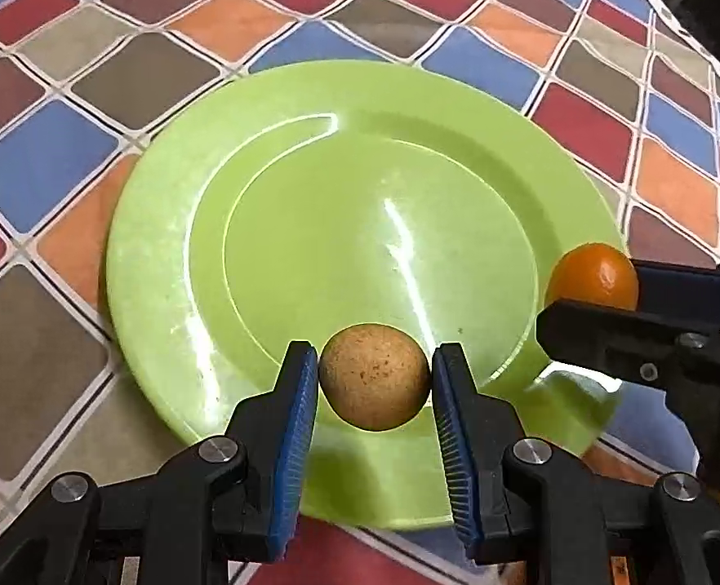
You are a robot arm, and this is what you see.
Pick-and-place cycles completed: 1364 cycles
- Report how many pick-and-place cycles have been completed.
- 1364 cycles
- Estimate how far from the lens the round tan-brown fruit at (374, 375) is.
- Approximately 4.6 inches.
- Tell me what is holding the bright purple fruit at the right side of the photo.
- The fruit at the right is orange, not purple, and it is held by a black gripper.
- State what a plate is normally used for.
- A plate is normally used for serving and holding food.
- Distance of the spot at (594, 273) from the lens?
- Approximately 5.5 inches.
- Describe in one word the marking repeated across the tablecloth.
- Diamonds
